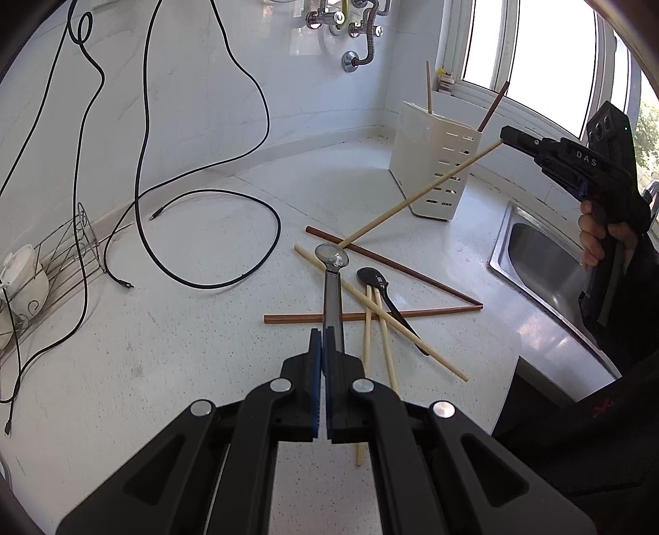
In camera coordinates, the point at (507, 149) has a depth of 20 inches.
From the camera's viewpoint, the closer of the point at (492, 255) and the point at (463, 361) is the point at (463, 361).
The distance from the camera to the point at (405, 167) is 17 inches.
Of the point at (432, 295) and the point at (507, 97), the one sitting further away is the point at (507, 97).
